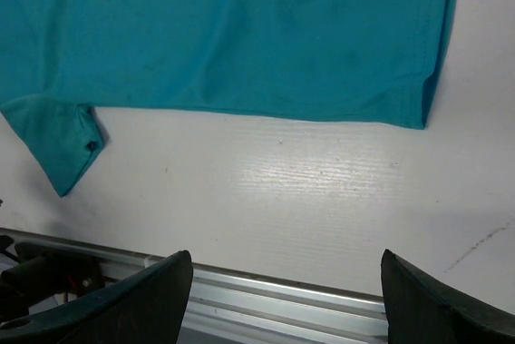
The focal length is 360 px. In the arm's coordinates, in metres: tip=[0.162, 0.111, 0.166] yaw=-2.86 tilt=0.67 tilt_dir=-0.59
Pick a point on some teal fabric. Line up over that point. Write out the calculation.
Teal fabric: pixel (293, 58)
Spot straight below the gripper: (386, 171)
Offset right in the picture: about -0.078 m
Offset up in the picture: about 0.084 m
Picture right, in the arm's axes = (cos(yaw), sin(yaw)) = (cos(-2.86), sin(-2.86)) = (-0.961, -0.278)
Picture up, in the arm's axes = (-sin(yaw), cos(yaw)) = (0.278, -0.961)
Move = offset right * picture right + offset up * picture up = -0.078 * (-0.961, -0.278) + 0.084 * (0.278, -0.961) = (0.098, -0.059) m
Goal = tip + move = (0.162, 0.111) + (0.098, -0.059) = (0.260, 0.052) m
Length of the move = sqrt(0.098^2 + (-0.059)^2) = 0.114 m
Lined up to begin with (within 0.02 m)? 0.114 >= 0.02, so no
